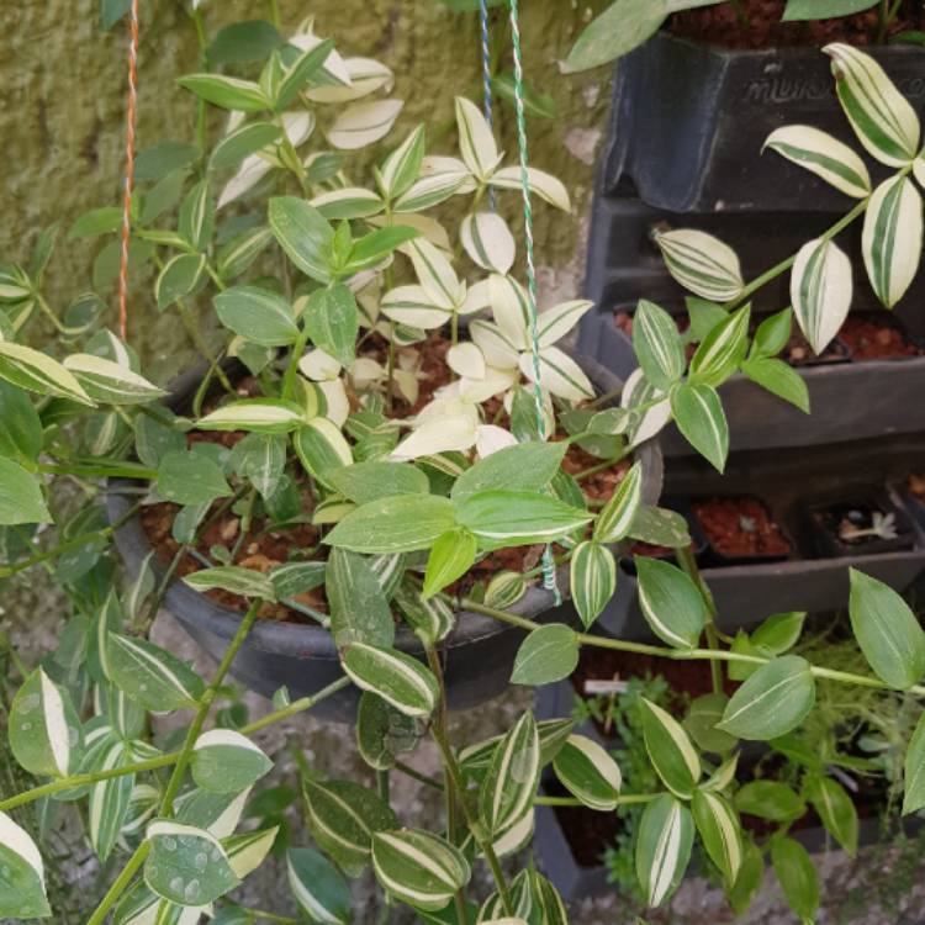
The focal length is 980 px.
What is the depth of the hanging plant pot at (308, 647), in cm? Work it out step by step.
Edges: (105, 504), (661, 487)
Real span ≈ 36.8 cm
Apparent span = sqrt((661 - 105)^2 + (504 - 487)^2) = 556 px
Depth = focal length * real span / apparent span = 980 * 36.8 / 556 = 64.9 cm
